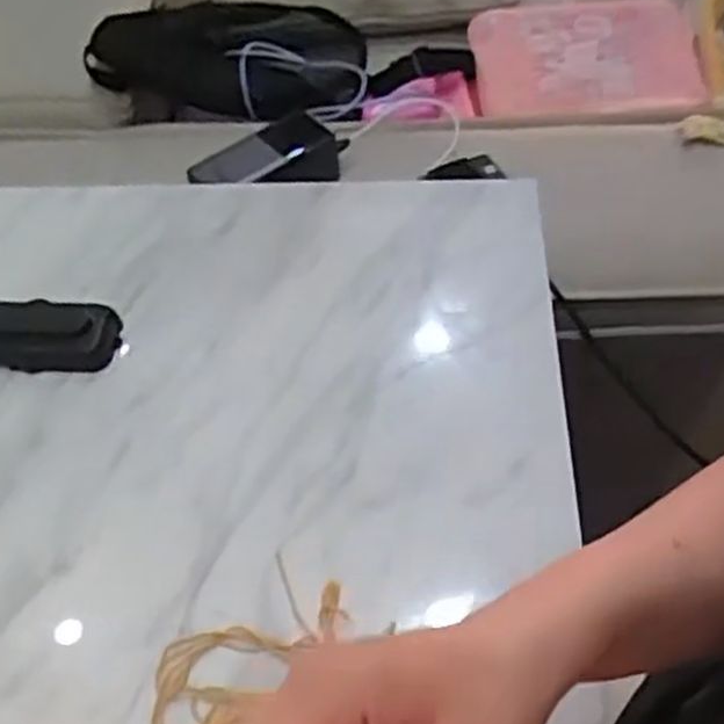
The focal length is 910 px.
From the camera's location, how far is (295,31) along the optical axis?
3.285ft

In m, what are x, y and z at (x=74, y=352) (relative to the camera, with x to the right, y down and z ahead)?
(-0.193, -0.004, 0.642)

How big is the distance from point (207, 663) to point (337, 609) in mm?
79

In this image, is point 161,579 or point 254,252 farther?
point 254,252

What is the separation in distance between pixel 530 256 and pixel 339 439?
0.213 m

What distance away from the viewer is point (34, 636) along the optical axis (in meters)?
0.535

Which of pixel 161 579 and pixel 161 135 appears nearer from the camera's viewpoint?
pixel 161 579

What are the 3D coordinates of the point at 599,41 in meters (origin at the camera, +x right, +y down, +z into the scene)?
(0.265, -0.348, 1.027)

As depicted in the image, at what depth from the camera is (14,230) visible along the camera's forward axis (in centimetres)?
72.6

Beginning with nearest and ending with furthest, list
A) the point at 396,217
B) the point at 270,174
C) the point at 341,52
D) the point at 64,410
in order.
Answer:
the point at 64,410 < the point at 396,217 < the point at 270,174 < the point at 341,52

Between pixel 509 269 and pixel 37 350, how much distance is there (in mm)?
338

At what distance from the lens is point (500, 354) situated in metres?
0.646

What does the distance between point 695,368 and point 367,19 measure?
67.2cm

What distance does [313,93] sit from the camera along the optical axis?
95.9cm

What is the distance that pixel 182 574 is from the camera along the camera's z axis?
55.1cm

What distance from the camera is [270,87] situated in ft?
3.105

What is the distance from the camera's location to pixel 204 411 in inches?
24.59

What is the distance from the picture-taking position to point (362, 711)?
265 mm

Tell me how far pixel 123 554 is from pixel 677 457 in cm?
43.6

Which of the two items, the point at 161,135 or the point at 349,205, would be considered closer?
the point at 349,205

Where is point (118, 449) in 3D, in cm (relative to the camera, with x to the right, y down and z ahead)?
(-15.9, 6.0, 61.5)

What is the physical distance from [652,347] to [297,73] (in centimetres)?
45.0

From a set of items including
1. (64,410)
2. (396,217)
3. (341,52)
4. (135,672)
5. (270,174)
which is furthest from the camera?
(341,52)
